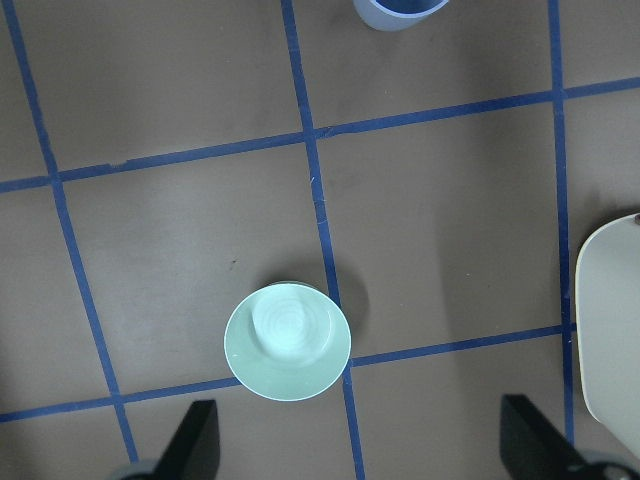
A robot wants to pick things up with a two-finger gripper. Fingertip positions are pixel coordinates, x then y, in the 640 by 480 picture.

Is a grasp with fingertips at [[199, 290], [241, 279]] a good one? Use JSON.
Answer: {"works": false, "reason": "slips"}

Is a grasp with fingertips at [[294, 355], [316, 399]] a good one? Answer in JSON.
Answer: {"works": true}

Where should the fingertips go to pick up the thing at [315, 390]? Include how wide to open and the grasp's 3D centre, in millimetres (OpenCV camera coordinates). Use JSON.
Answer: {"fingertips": [[325, 337], [358, 339]], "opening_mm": 34, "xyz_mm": [20, 101, 476]}

